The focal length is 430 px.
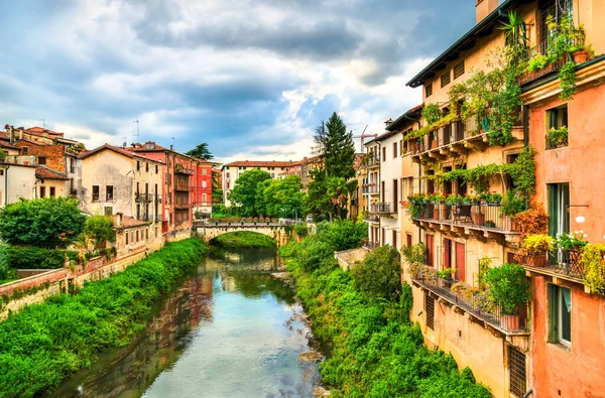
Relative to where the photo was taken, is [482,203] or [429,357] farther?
[429,357]

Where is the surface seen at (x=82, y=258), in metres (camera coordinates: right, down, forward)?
(-15.15, 4.09, 29.58)

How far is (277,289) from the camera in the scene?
4103 cm

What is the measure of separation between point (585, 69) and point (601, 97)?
0.66 m

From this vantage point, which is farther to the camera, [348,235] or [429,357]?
[348,235]

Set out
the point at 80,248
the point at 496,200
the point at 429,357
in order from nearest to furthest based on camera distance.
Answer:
1. the point at 496,200
2. the point at 429,357
3. the point at 80,248

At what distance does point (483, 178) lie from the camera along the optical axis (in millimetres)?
13070

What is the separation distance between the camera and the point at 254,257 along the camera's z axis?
61.8 metres

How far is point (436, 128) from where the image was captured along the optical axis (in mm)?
16328

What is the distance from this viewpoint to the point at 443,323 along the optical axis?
16.4 metres

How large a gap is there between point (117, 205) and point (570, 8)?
1699 inches

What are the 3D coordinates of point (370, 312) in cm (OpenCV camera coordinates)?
(341, 571, 2156)

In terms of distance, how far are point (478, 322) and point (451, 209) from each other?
3968 mm

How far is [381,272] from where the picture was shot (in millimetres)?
23172

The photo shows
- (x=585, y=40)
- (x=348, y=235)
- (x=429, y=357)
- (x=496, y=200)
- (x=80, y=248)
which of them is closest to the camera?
(x=585, y=40)

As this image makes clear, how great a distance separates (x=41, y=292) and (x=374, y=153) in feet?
78.5

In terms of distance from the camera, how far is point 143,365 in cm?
2267

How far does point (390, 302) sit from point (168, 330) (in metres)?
15.0

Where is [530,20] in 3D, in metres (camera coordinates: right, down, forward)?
(6.13, -4.79, 11.55)

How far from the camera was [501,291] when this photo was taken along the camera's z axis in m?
10.8

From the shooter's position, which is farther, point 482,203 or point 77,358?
point 77,358

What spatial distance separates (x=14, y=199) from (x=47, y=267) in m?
11.0

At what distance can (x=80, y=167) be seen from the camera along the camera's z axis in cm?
4388
